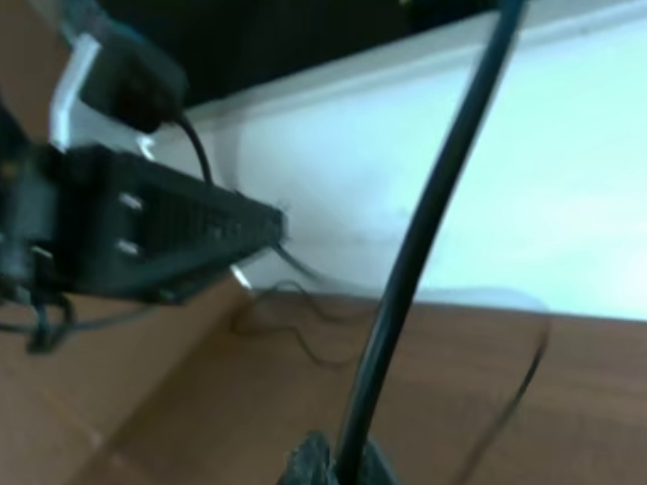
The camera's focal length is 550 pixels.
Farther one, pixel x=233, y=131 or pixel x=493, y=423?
pixel x=233, y=131

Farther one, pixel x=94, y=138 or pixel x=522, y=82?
pixel x=522, y=82

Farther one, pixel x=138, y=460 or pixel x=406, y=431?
pixel x=138, y=460

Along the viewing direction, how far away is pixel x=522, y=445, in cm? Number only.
59.3

